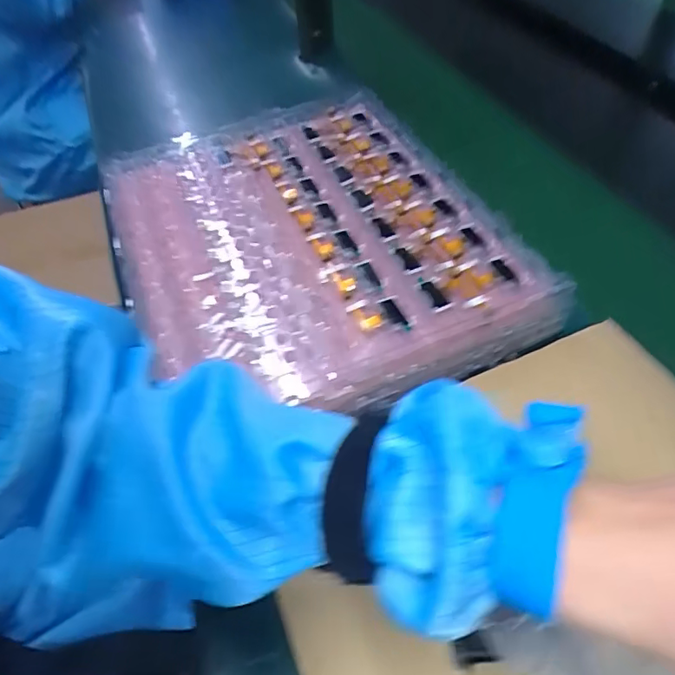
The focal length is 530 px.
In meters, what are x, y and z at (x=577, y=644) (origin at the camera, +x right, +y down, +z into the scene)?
(0.093, 0.118, 0.205)

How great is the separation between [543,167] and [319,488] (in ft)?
3.895

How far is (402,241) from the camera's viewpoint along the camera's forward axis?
0.451 meters

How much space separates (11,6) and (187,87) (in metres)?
0.587

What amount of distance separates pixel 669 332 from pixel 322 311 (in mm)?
771

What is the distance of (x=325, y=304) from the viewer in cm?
41.4

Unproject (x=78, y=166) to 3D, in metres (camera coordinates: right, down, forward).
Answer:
(-0.560, -0.371, 1.149)

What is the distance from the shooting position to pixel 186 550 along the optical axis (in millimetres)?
199

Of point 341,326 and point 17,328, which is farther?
point 341,326

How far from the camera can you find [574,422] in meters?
0.186

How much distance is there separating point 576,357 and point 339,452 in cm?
28.0

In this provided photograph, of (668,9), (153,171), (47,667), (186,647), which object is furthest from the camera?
(668,9)

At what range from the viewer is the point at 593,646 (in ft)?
0.664

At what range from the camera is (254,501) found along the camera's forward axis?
0.658 ft

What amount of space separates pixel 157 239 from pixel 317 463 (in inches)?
14.12

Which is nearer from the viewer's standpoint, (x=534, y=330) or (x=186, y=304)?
(x=534, y=330)

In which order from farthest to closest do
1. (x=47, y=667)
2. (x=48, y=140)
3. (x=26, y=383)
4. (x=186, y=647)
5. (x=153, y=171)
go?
(x=48, y=140) → (x=153, y=171) → (x=186, y=647) → (x=47, y=667) → (x=26, y=383)

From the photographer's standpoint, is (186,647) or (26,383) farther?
(186,647)

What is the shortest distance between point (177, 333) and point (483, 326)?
229mm

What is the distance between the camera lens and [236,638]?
0.299 metres

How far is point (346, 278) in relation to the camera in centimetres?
43.3

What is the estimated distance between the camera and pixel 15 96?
1095 millimetres

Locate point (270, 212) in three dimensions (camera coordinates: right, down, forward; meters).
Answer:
(-0.063, -0.117, 0.498)
